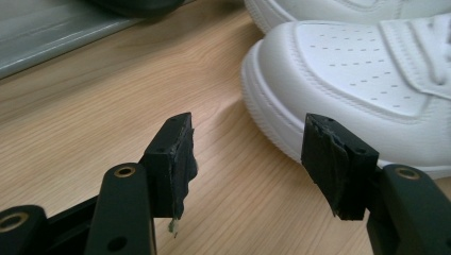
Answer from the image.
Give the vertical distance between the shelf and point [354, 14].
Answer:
7.2 cm
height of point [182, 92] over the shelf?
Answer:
0.0 cm
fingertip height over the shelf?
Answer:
6.4 cm
